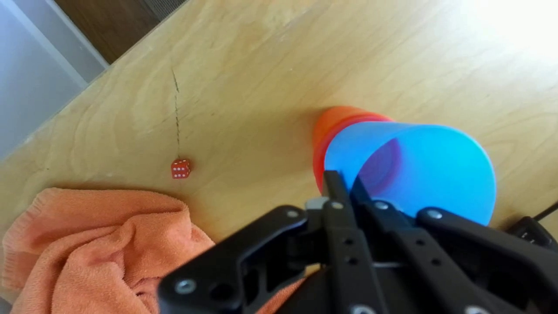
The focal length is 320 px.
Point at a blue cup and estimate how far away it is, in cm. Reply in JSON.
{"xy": [421, 165], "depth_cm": 20.0}
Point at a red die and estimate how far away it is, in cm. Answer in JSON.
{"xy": [181, 164], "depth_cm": 32.2}
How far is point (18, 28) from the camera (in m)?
0.81
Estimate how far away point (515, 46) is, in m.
0.30
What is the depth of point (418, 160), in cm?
20.2
